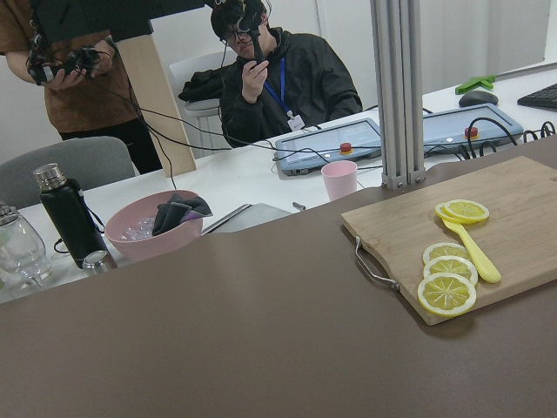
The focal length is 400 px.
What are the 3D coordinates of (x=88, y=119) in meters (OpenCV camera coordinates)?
(-0.683, -0.328, 1.450)

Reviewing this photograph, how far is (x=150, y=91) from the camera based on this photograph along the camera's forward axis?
3.646 feet

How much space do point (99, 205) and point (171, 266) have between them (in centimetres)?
63.1

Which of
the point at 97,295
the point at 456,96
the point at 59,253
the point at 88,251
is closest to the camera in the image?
the point at 97,295

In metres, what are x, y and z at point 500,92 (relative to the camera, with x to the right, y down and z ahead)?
(0.714, -0.382, 1.299)

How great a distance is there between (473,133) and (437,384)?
0.744 metres

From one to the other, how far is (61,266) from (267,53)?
1.047 meters

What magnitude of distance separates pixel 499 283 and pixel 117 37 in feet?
3.391

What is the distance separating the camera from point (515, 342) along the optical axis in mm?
395

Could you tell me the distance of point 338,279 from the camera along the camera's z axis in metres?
0.527

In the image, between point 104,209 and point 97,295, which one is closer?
point 97,295

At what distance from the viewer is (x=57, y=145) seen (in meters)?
1.283

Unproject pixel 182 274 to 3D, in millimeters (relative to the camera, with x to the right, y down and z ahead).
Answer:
(-144, 94, 603)

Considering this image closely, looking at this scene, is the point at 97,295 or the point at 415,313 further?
the point at 97,295

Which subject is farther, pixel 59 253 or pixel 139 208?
pixel 59 253

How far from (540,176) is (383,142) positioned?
23.7 cm

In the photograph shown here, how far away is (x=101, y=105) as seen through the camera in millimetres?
1440

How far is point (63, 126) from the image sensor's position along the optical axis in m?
1.463

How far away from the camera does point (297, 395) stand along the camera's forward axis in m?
0.394

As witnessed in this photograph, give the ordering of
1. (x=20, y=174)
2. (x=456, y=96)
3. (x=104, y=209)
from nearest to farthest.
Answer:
(x=104, y=209) < (x=20, y=174) < (x=456, y=96)

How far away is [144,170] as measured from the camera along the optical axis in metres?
1.584

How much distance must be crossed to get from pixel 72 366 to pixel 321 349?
0.302 m

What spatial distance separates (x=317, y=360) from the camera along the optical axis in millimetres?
425
